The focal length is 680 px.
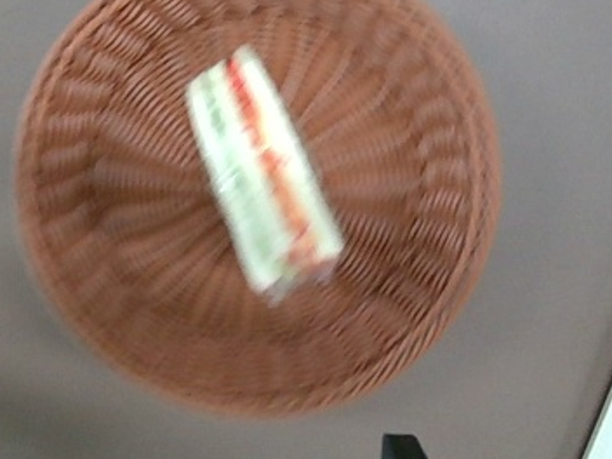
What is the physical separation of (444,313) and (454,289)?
0.017 m

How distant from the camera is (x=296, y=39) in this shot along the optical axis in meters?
0.430

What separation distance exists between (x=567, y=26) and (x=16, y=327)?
1.413 ft

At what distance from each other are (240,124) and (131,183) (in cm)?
10.6

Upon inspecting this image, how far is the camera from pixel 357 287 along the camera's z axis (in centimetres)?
46.9

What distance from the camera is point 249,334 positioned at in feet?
1.549

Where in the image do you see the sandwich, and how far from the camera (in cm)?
(263, 169), 36.7 cm

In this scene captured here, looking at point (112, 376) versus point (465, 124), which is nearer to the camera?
point (465, 124)

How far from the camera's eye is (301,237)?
0.347 meters

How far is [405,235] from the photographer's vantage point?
0.460 metres

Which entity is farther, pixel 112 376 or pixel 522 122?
pixel 112 376

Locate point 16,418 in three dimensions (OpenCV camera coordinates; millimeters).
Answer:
(-221, 144, 494)

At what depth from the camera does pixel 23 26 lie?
431 millimetres

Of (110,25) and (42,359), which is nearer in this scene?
(110,25)

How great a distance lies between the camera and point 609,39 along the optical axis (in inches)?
17.73

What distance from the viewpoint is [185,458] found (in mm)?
507

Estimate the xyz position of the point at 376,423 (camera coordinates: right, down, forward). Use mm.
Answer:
(51, 143, 506)

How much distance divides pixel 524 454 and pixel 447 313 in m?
0.162
